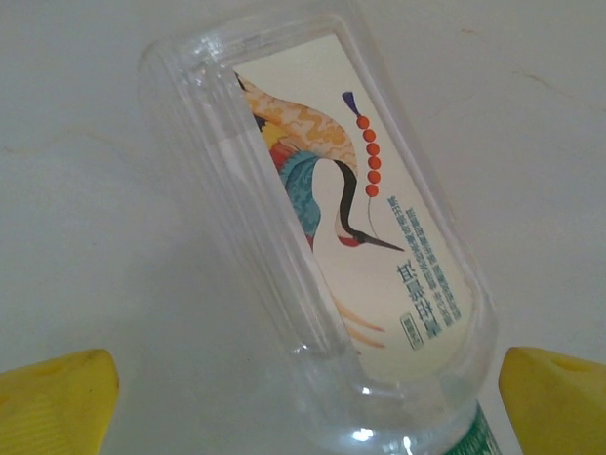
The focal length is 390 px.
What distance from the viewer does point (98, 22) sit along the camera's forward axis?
128 mm

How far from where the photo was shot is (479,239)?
0.539 feet

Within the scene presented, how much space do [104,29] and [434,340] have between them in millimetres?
141

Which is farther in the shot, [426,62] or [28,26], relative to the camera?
[426,62]

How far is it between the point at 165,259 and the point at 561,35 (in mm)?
219

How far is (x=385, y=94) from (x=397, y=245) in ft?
0.317

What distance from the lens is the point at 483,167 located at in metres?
0.170

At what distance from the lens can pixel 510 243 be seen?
0.555 feet

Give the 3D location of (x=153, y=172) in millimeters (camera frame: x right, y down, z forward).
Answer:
(-50, -19, 128)

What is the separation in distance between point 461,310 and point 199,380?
0.085 metres

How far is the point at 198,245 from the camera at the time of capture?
130mm

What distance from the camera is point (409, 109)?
162 millimetres

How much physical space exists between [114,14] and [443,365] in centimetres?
14.9

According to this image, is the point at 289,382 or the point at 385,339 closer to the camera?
the point at 385,339

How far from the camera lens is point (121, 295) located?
4.77 inches

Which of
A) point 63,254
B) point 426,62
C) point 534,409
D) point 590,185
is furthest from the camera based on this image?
point 590,185

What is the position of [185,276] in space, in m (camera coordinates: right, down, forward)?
(-0.039, 0.016, 0.128)

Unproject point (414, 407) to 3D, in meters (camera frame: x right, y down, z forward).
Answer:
(0.026, 0.042, 0.089)

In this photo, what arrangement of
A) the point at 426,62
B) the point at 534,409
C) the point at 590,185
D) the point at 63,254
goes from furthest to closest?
the point at 590,185 → the point at 426,62 → the point at 63,254 → the point at 534,409

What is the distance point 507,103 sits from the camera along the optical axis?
0.585ft

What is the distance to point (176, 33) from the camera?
0.446ft

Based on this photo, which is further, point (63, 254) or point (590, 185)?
point (590, 185)
